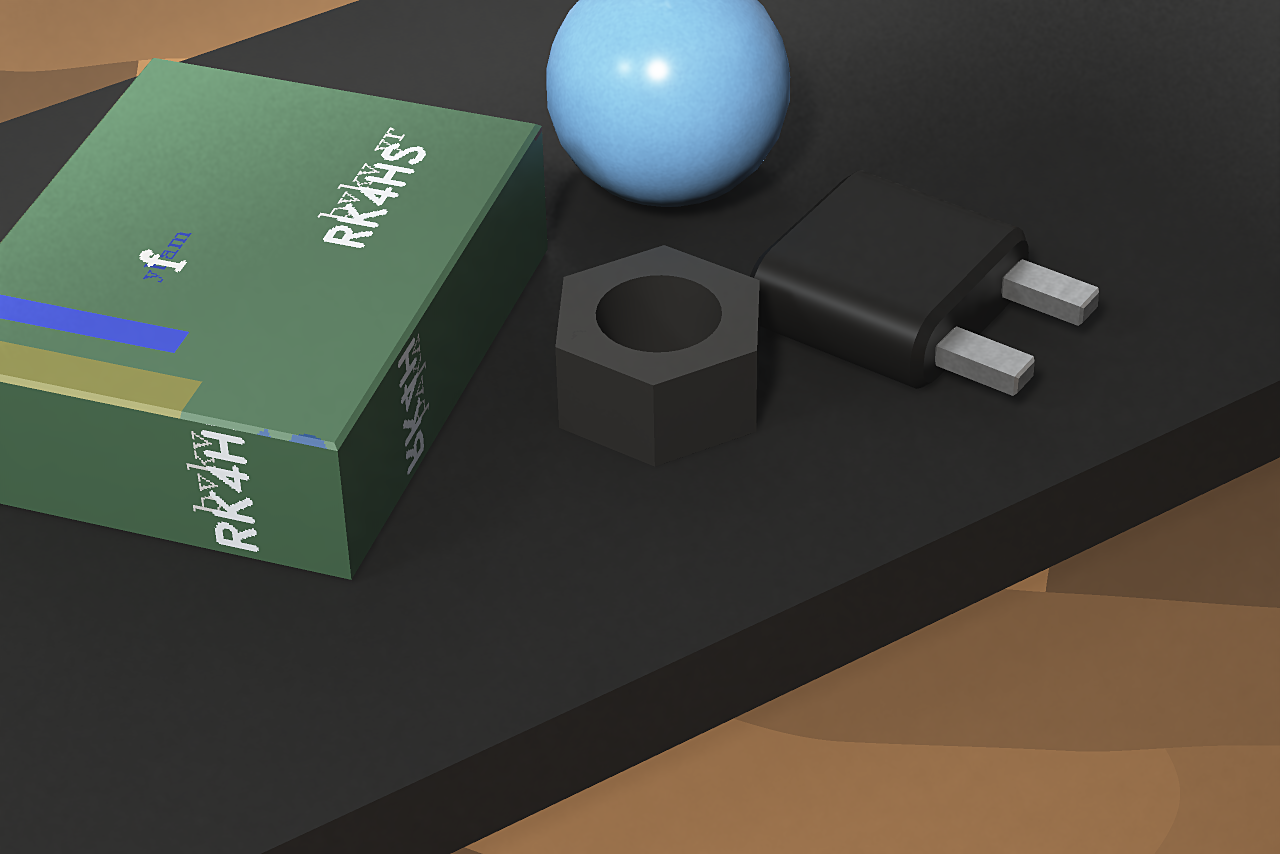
How wide should I open the fingers to get around the nut seen at x=658, y=387 in cm? Leave out the unit.

3.2

From the camera, how far is the nut seen at x=658, y=387 in cm? Leave out the unit.

47.8

How far is the box seen at x=257, y=309 from me, looking through this camera in cm? Leave out the unit.

47.7

How far off is the ball seen at x=668, y=95 from whoever took this picture in cm? Leave out the unit.

51.4

